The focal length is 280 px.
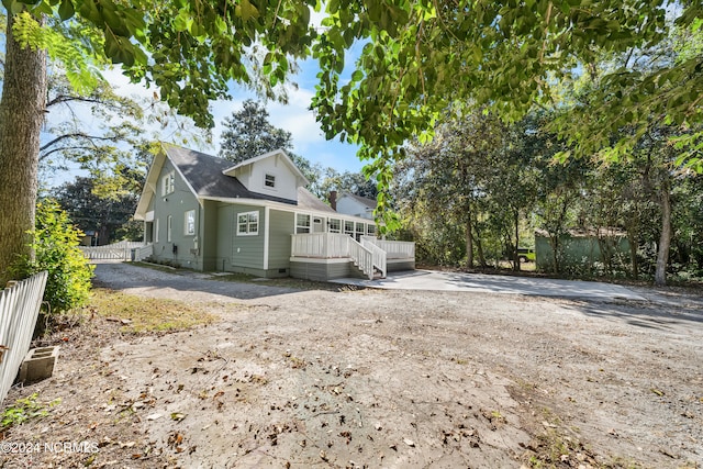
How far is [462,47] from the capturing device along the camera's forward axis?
86.6 inches

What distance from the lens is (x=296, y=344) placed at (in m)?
3.86

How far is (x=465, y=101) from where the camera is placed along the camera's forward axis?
2678 millimetres

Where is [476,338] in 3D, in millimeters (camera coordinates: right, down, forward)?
(1923, 1609, 4332)

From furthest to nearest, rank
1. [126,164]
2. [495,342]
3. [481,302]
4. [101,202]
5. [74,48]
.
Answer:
[101,202], [126,164], [481,302], [495,342], [74,48]

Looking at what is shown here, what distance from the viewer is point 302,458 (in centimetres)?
184

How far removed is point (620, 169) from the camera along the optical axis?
11711mm

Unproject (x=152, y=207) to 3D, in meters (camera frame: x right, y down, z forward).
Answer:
(-13.16, -1.81, 18.55)

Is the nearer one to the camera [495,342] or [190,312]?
[495,342]

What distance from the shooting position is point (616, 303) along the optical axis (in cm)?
750

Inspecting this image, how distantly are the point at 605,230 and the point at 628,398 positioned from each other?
14879 millimetres

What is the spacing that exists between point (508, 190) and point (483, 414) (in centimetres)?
1395

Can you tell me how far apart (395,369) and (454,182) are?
13827mm

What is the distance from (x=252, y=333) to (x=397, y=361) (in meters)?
2.28

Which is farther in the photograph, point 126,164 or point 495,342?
point 126,164

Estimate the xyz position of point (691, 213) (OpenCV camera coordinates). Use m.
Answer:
(14.26, -0.88, 11.78)

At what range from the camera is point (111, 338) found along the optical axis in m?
3.94

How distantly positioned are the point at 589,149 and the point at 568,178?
12383mm

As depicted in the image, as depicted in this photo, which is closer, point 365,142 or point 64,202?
point 365,142

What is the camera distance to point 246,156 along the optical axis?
3053 cm

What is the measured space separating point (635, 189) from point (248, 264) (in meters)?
16.0

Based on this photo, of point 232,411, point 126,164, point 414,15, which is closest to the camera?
point 414,15

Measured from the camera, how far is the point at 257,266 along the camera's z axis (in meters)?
11.4
